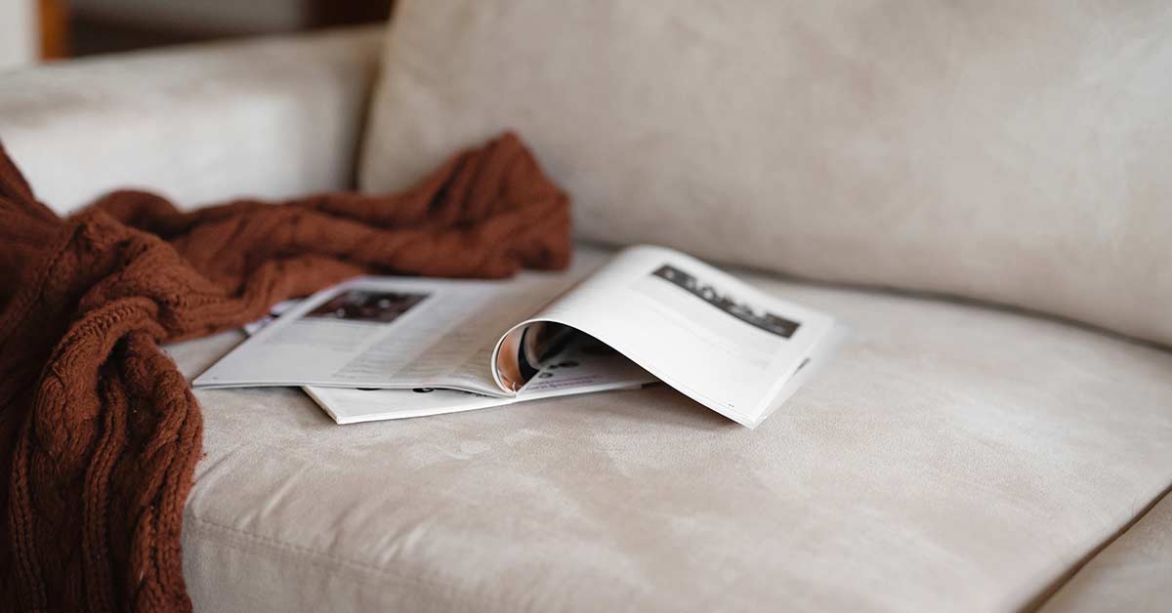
Say whether the curled page at (678,331) is located less than 190 cm from the camera that shot this. True or false?
true
Say whether point (1079,269) is located less than 300 cm from the camera that shot this. True or false?
true
Say whether the open magazine at (535,340) is located less than 60 cm from the camera that shot this. True or false?
false
Say whether point (87,119) is located less than 300 cm from the camera that shot this. True or false?
true
Say whether point (62,143) is located less than 200 cm from the camera that shot this. True or false?
true
Say whether point (559,390) is located less than 40 cm from the camera that shot this. True or false?
false
Estimate the distance that separates the curled page at (678,331) and the open magazine at (535,340).
8.3 cm or so.
Any idea how far point (1079,269) is from point (87,119)?
Approximately 66.4 cm.
